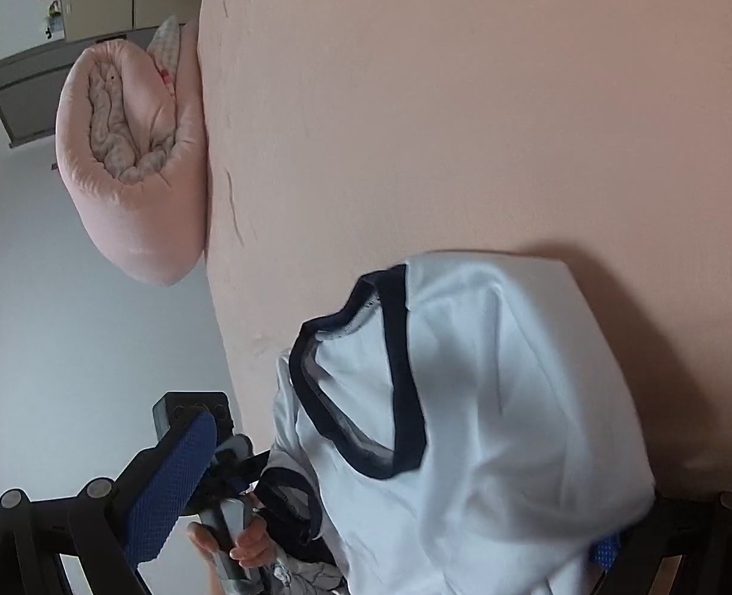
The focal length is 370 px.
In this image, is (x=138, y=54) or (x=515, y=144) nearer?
(x=515, y=144)

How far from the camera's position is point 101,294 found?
154.0cm

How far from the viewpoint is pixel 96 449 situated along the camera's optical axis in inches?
56.06

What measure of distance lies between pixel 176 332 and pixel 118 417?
1.796 ft

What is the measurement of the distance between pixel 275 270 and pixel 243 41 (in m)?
0.27

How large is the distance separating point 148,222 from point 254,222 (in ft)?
1.86

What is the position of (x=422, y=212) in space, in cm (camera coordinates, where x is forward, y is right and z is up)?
(12.0, 1.8, 2.8)

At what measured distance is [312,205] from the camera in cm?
21.3

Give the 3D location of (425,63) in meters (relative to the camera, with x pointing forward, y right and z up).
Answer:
(0.100, 0.018, 0.073)

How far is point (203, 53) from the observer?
0.73 m

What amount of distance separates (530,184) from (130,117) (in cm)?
106.2

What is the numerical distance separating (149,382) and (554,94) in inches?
76.24

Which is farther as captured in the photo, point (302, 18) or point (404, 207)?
point (302, 18)

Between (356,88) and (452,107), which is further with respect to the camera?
(356,88)

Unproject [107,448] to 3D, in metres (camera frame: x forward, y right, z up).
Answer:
(1.449, -1.318, -0.751)

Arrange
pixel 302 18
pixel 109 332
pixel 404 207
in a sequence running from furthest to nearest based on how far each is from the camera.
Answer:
pixel 109 332 → pixel 302 18 → pixel 404 207

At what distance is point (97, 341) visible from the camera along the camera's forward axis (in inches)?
59.49

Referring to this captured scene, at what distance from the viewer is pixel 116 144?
0.74m

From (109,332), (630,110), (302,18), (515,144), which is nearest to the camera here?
(630,110)

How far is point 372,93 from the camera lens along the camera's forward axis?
13.0 cm

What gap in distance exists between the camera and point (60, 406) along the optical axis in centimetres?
138.8

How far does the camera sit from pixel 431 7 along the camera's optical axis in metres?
0.09

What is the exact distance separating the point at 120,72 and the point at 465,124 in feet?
3.82
